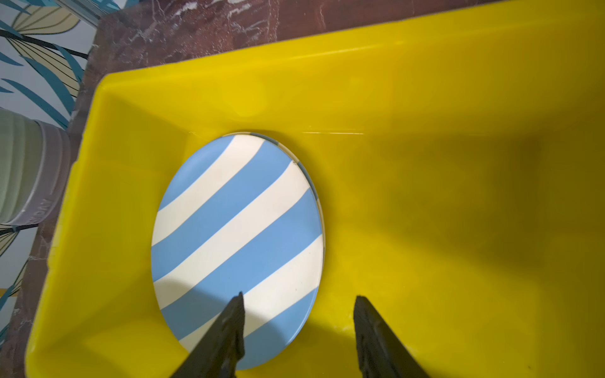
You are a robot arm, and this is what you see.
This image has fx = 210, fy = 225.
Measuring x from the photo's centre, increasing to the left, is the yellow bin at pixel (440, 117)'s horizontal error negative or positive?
negative

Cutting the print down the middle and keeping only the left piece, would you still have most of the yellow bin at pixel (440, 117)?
no

